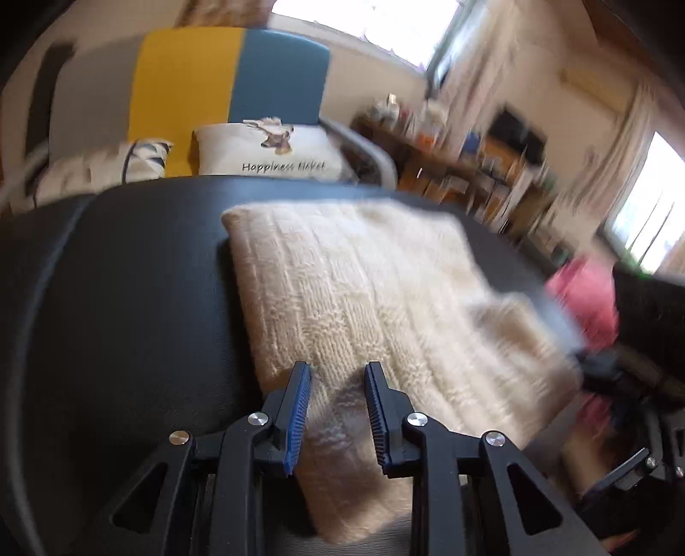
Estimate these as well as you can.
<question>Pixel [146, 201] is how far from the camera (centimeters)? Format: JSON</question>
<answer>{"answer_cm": 27.5}</answer>
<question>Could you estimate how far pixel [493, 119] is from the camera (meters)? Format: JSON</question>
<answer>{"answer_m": 1.679}</answer>
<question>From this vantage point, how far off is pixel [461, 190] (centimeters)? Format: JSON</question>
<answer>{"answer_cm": 141.0}</answer>
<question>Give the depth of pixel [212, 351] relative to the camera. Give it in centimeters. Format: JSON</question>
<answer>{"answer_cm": 18.6}</answer>
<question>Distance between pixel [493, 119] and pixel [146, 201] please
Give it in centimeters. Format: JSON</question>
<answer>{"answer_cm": 264.0}</answer>
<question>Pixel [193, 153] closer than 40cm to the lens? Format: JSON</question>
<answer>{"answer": false}</answer>
